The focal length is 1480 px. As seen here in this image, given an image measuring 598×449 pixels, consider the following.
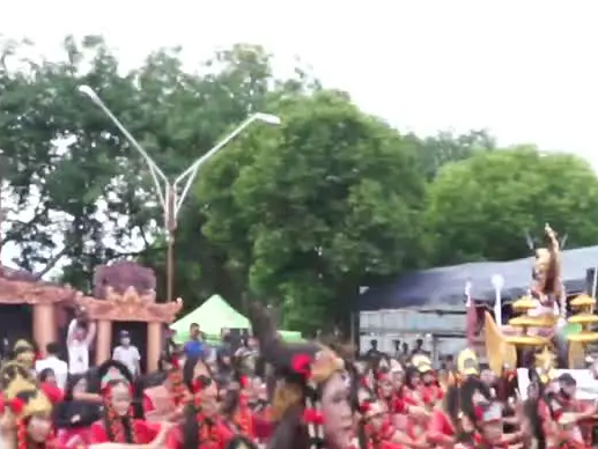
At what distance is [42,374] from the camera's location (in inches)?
552

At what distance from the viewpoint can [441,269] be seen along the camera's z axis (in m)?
40.0

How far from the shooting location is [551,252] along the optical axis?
29144 millimetres

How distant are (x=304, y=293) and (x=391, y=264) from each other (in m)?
2.47

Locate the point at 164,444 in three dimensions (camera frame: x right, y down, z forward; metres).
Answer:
(-0.95, 1.57, 10.43)

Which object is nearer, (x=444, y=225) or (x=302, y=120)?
(x=302, y=120)

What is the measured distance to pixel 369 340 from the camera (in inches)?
1560

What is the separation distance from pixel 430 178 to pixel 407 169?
27778 millimetres

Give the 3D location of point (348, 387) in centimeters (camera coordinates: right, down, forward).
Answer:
(16, 52, 467)

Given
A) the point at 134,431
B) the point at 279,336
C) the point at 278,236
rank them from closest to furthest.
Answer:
the point at 279,336
the point at 134,431
the point at 278,236

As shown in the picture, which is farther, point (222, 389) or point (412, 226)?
point (412, 226)

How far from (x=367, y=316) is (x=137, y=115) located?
31.8 ft

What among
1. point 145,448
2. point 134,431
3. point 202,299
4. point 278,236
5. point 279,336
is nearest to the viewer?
point 279,336

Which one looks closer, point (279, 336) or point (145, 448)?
point (279, 336)

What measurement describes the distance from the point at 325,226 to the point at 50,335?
8155 mm

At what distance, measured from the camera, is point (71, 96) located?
44.3 meters

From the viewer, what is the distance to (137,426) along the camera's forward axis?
1251cm

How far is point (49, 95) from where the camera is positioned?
44.4 meters

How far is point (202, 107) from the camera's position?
4515cm

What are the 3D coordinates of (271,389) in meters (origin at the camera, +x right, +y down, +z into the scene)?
(-0.09, 0.53, 4.75)

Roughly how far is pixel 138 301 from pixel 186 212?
10937 mm

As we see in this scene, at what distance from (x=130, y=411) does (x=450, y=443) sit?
9.17 ft

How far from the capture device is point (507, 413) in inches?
506
